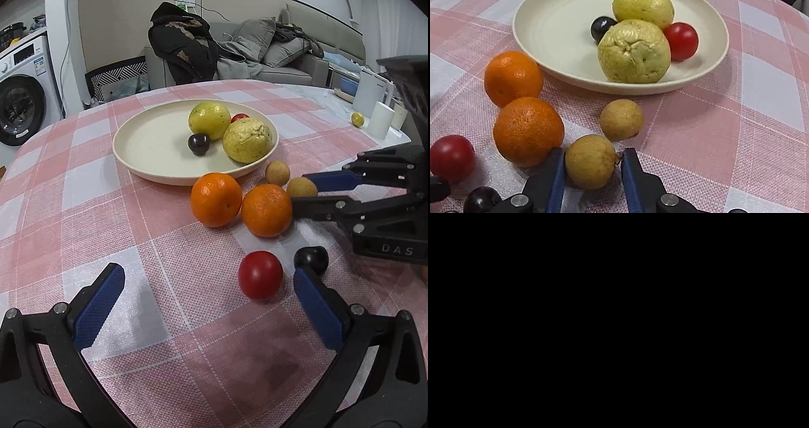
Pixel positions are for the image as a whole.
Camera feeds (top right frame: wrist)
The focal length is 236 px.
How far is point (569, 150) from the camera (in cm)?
11.3
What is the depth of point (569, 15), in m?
0.228
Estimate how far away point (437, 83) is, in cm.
17.7
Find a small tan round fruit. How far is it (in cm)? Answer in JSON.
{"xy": [590, 162], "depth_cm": 10.5}
